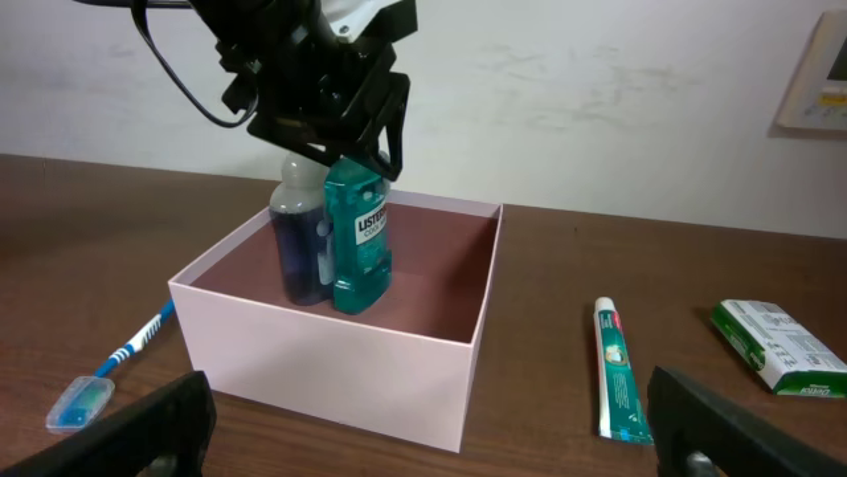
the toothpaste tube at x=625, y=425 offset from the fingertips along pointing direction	5.3 inches
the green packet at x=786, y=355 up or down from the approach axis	down
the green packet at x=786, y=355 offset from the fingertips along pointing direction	7.3 inches
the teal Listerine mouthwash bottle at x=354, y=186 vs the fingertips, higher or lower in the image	higher
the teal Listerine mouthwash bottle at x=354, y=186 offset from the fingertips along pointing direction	9.6 inches
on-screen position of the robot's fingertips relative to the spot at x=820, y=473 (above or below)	above
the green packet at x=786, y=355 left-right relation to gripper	right
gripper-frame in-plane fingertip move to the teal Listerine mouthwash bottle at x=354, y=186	left: 2.0 inches and down: 1.2 inches
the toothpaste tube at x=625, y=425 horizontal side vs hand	right
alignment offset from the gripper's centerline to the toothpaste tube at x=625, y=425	right: 5.4 inches and down: 6.3 inches
